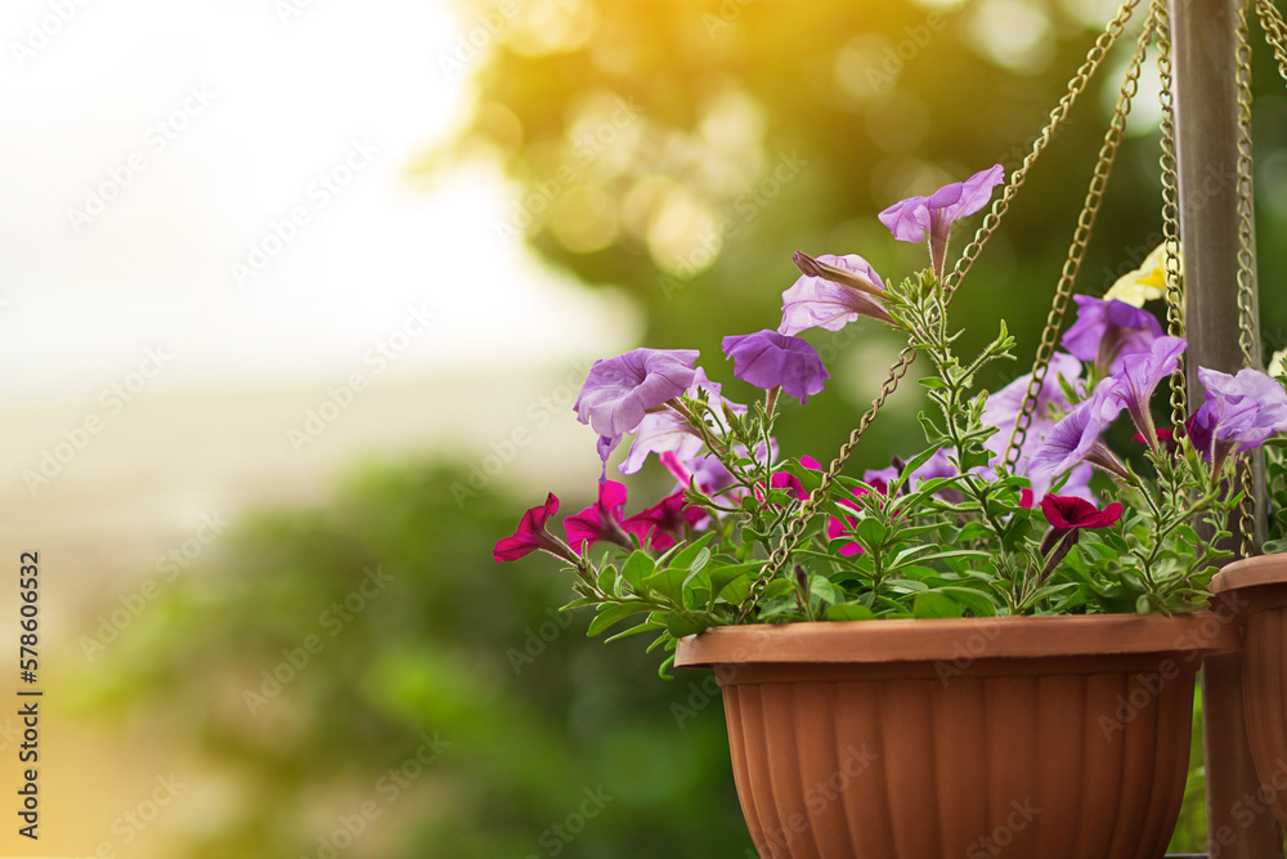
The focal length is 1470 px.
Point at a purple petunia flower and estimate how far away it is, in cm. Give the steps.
Pixel: (1040, 412)
Endpoints: (1014, 471), (1062, 352)
Size in the image = √((1062 - 1014)² + (471 - 352)²) = 128 px
True size ≈ 7.5 cm
Depth = focal length · true size / size in the image = 1470 · 7.5 / 128 = 86.1 cm
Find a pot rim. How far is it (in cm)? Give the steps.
Pixel: (956, 639)
Endpoints: (678, 647), (1234, 631)
Size in the image = √((1234 - 678)² + (647 - 631)²) = 556 px
True size ≈ 24.3 cm
Depth = focal length · true size / size in the image = 1470 · 24.3 / 556 = 64.2 cm
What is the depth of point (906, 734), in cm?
65.0
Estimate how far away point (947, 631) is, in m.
0.635
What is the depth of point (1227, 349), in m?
0.755
